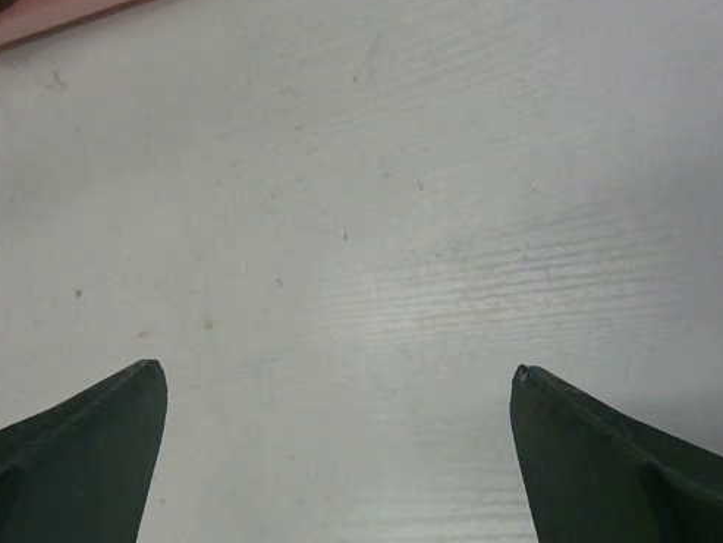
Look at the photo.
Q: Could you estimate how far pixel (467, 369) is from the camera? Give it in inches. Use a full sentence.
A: The depth of pixel (467, 369) is 9.5 inches.
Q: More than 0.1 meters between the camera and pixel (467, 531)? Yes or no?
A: yes
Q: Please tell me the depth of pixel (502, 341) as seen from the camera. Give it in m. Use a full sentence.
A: Pixel (502, 341) is at a depth of 0.238 meters.
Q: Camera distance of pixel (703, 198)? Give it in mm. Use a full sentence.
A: Relative to the camera, pixel (703, 198) sits at a depth of 213 millimeters.
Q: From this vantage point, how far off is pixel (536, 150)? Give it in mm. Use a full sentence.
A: In this image, the depth of pixel (536, 150) is roughly 240 millimeters.
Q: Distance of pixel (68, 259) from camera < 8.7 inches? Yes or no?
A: no
